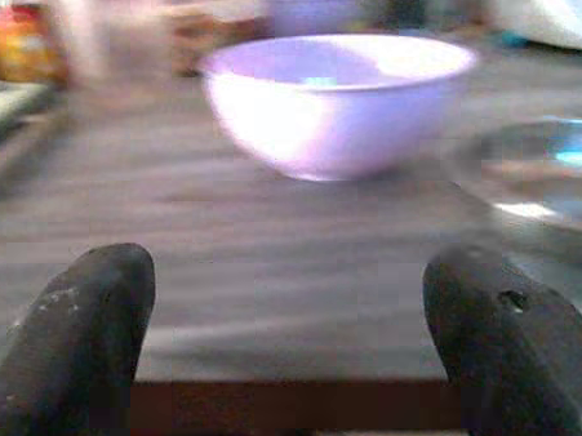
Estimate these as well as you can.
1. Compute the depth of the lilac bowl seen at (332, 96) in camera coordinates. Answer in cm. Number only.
23.2
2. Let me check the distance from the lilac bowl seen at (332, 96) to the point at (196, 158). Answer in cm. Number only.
12.3
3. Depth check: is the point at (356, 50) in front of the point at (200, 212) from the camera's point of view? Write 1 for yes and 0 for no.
0
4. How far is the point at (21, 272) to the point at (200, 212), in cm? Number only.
8.9
